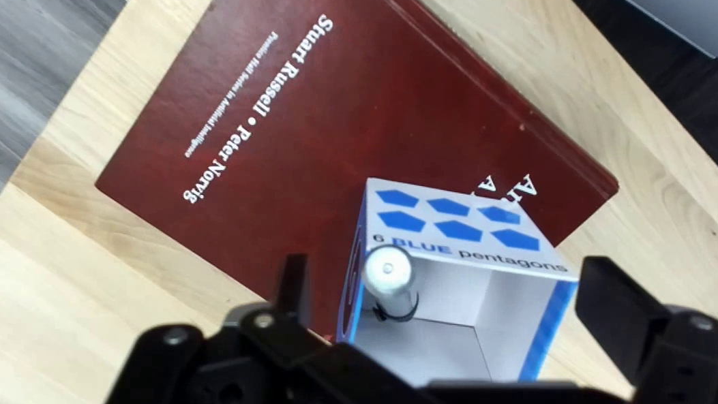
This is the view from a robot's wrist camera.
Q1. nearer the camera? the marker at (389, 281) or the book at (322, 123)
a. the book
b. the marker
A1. b

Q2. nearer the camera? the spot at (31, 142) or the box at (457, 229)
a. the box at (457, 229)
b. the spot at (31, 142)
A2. a

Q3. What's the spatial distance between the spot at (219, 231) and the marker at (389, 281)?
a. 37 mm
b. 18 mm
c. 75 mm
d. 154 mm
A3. d

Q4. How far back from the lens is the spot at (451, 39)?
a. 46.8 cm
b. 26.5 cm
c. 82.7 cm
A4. b

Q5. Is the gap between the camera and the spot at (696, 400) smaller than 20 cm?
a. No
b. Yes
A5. b

